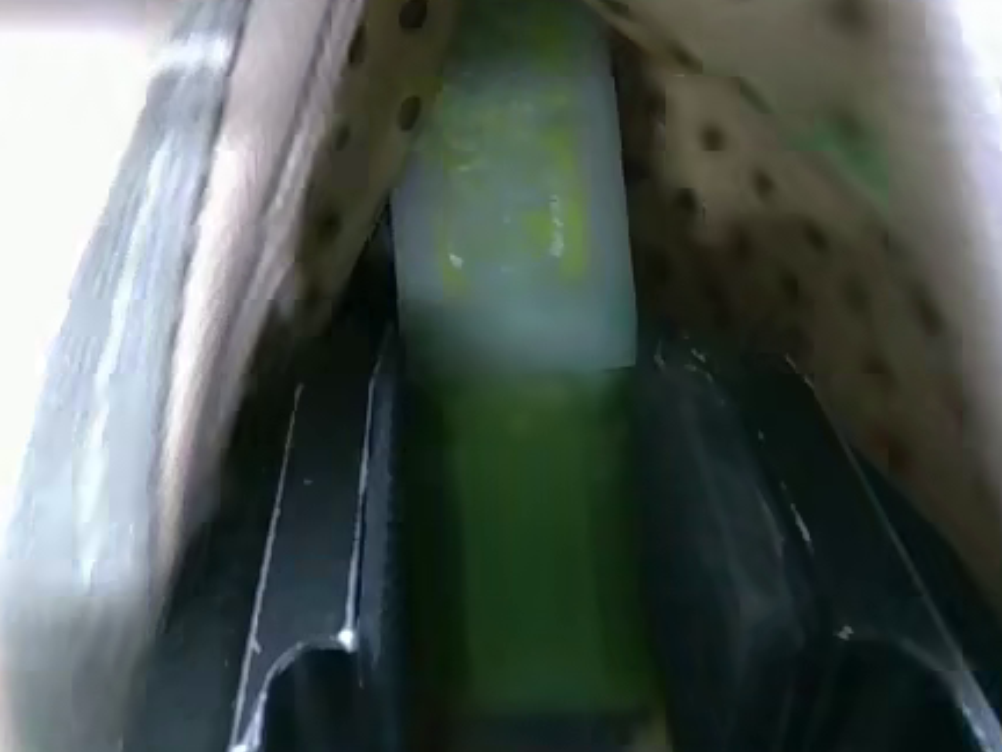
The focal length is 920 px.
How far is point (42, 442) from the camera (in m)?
0.061
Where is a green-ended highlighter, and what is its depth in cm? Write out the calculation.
Position in the image: (506, 205)
Opposite edges: (401, 336), (633, 322)
Apparent size = sqrt((633 - 401)**2 + (336 - 322)**2) = 232 px
Physical size ~ 2.1 cm
Distance = focal length * physical size / apparent size = 920 * 2.1 / 232 = 8.3 cm
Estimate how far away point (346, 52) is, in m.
0.067
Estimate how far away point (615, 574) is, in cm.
8.1
